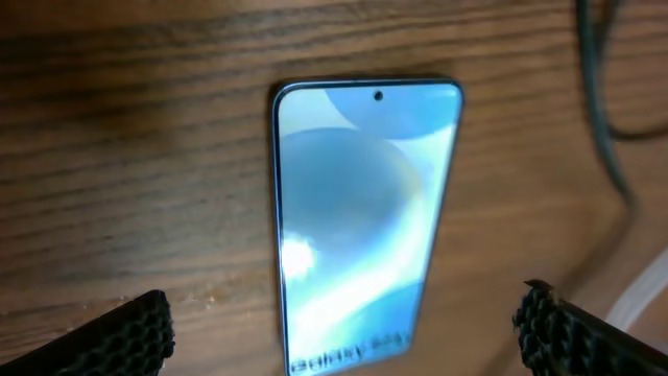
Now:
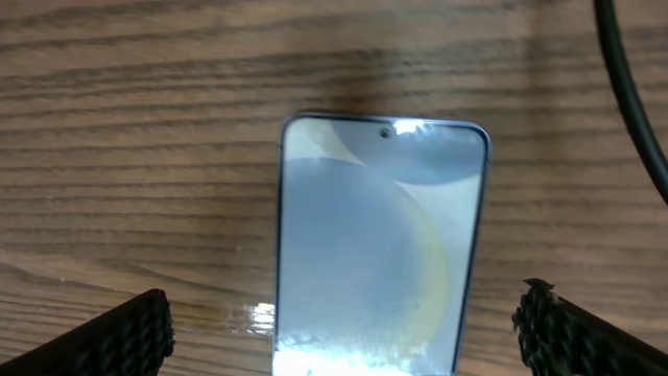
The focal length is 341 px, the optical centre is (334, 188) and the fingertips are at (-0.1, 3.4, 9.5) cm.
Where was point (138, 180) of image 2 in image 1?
[89, 183]
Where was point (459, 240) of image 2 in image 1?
[434, 183]
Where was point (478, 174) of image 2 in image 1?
[452, 123]
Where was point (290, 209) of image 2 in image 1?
[288, 184]
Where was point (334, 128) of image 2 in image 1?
[328, 96]
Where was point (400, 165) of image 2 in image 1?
[390, 123]
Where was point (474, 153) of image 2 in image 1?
[451, 104]
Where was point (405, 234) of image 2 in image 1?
[392, 187]
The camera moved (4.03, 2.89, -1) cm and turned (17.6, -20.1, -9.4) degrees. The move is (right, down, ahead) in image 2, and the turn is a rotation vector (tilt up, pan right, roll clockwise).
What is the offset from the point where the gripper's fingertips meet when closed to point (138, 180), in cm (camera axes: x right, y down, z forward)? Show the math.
In image 1: (89, 183)
Lens distortion: small
Without the rotation = (89, 183) rotated by (-17.6, 20.1, 9.4) degrees = (231, 257)
Parallax in x = 231 - 138 = 93 px
Pixels from centre = 231 - 334 = -103 px
Depth = (focal length * move right - pixels from centre * move ahead) / parallax = (341 * 4.03 - (-103) * (-1)) / 93 = (1374.23 - 103) / 93 = 1271.23 / 93 = 13.7 cm
Right of the camera = (x - centre x) * depth / focal length = (138 - 334) * 13.7 / 341 = -7.9 cm
Down from the camera = (y - centre y) * depth / focal length = (180 - 188) * 13.7 / 341 = -0.3 cm
Offset = (right, down, depth) - fingertips = (-7.9, -0.3, 13.7) - (-0.1, 3.4, 9.5) = (-7.8, -3.7, 4.2) cm
If I closed now, would that point be between the fingertips? no
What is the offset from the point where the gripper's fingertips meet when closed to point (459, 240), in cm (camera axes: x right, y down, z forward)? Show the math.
In image 1: (434, 183)
Lens distortion: small
Without the rotation = (434, 183) rotated by (-17.6, 20.1, 9.4) degrees = (587, 334)
Parallax in x = 587 - 459 = 128 px
Pixels from centre = 587 - 334 = 253 px
Depth = (focal length * move right - pixels from centre * move ahead) / parallax = (341 * 4.03 - 253 * (-1)) / 128 = (1374.23 - (-253)) / 128 = 1627.23 / 128 = 12.7 cm
Right of the camera = (x - centre x) * depth / focal length = (459 - 334) * 12.7 / 341 = 4.7 cm
Down from the camera = (y - centre y) * depth / focal length = (240 - 188) * 12.7 / 341 = 1.9 cm
Offset = (right, down, depth) - fingertips = (4.7, 1.9, 12.7) - (-0.1, 3.4, 9.5) = (4.8, -1.5, 3.2) cm
If I closed now, would that point be between the fingertips? no
